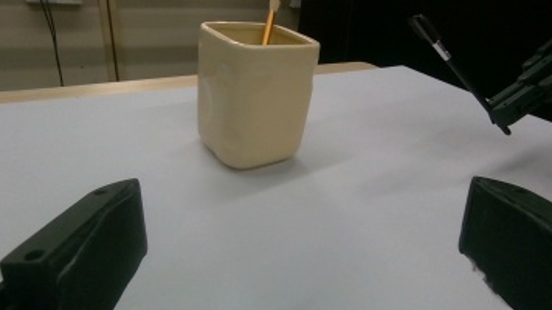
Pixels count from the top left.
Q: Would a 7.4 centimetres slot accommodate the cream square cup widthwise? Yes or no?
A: no
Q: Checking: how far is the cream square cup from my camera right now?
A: approximately 24.6 centimetres
